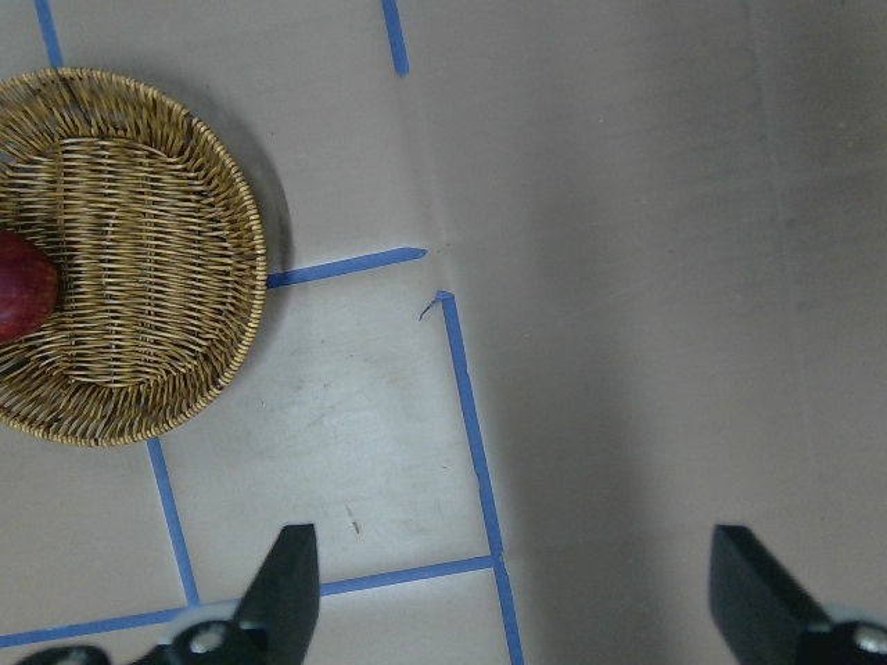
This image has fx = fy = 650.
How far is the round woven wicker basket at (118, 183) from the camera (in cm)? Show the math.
True size ≈ 23.9 cm
Opposite edges: (133, 79), (133, 441)
Apparent size = 441 - 79 = 362 px
Depth = focal length · true size / apparent size = 650 · 23.9 / 362 = 42.9 cm
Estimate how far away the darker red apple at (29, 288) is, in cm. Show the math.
True size ≈ 6.1 cm
Opposite edges: (29, 243), (29, 333)
Apparent size = 333 - 243 = 90 px
Depth = focal length · true size / apparent size = 650 · 6.1 / 90 = 44.1 cm
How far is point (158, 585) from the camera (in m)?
0.499
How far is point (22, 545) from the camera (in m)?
0.496
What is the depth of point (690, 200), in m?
0.446
